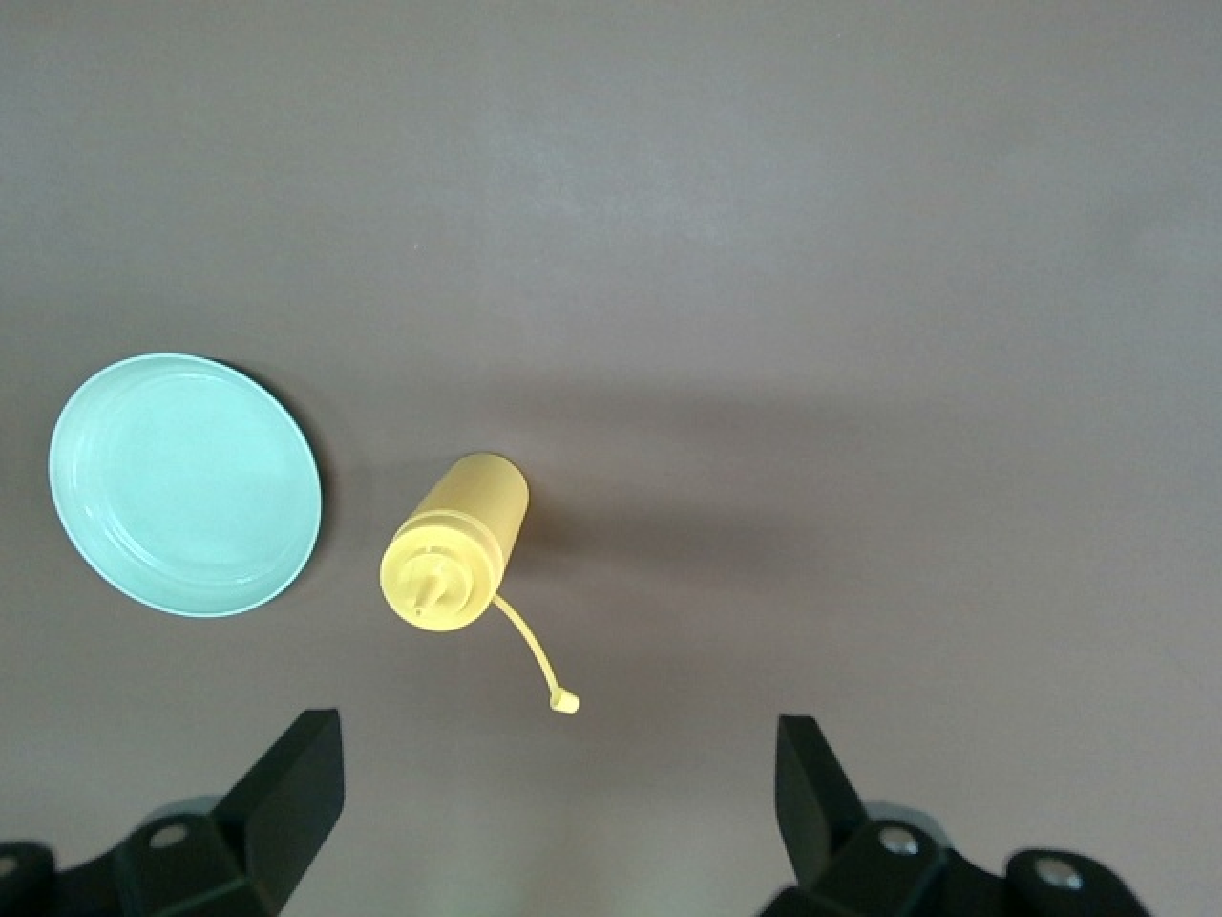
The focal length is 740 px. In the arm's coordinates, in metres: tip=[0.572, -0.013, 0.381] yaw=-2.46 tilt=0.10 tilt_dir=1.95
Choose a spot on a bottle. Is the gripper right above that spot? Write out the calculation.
Bottle: at (455, 545)
Going straight down, the gripper lands at: (611, 431)
Offset right in the image ≈ -0.079 m
Offset up in the image ≈ -0.032 m
Image right, in the arm's axes = (cos(yaw), sin(yaw)) = (cos(-2.46), sin(-2.46)) = (-0.777, -0.630)
Image up, in the arm's axes = (-sin(yaw), cos(yaw)) = (0.630, -0.777)
Move = offset right * image right + offset up * image up = -0.079 * (-0.777, -0.630) + (-0.032) * (0.630, -0.777) = (0.041, 0.075) m
Target = tip + move = (0.572, -0.013) + (0.041, 0.075) = (0.613, 0.062) m
Length of the move = sqrt(0.041^2 + 0.075^2) = 0.085 m
Lined up (within 0.02 m)? 0.085 >= 0.02, so no
